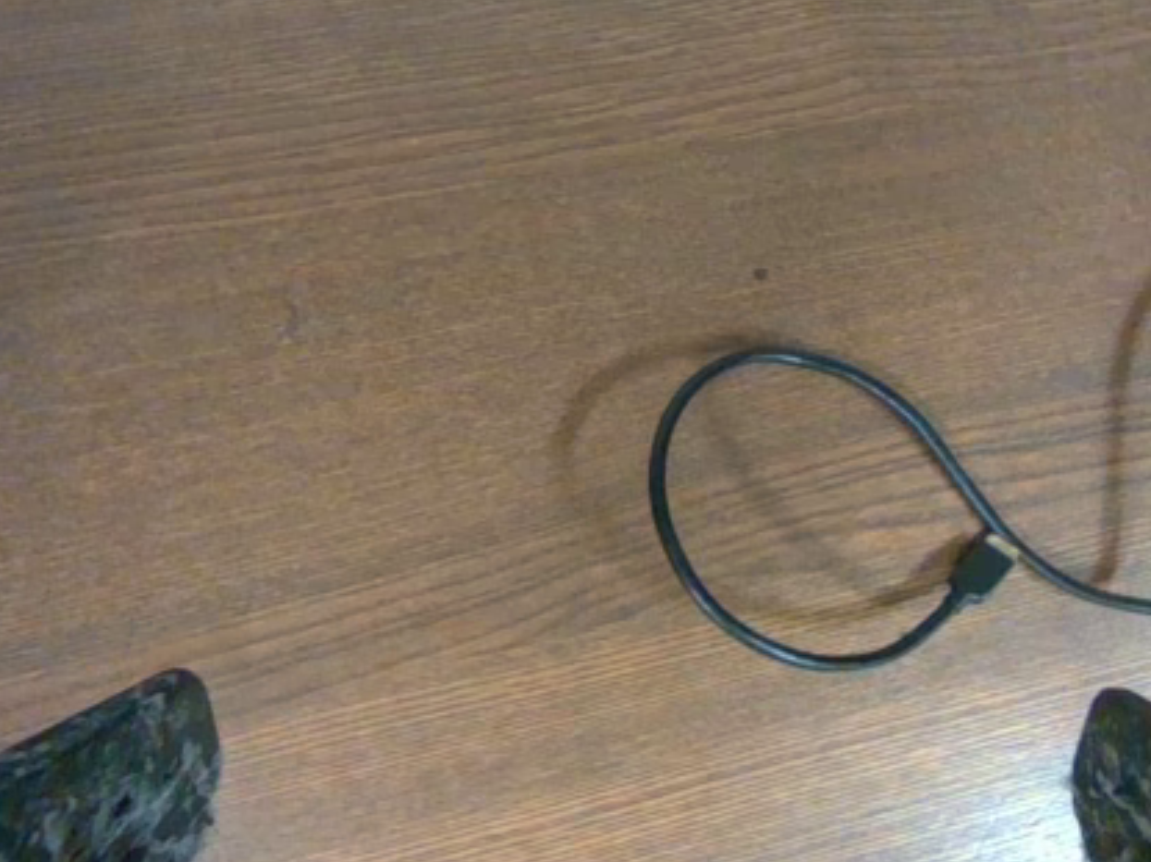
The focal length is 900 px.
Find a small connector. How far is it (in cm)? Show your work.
Position in the image: (991, 558)
Edges: (959, 594), (1004, 541)
Apparent size = sqrt((1004 - 959)^2 + (594 - 541)^2) = 70 px
Real size ≈ 2.6 cm
Depth = focal length * real size / apparent size = 900 * 2.6 / 70 = 33.4 cm
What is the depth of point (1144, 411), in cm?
35.4
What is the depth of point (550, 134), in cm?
34.8
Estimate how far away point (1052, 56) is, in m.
0.376
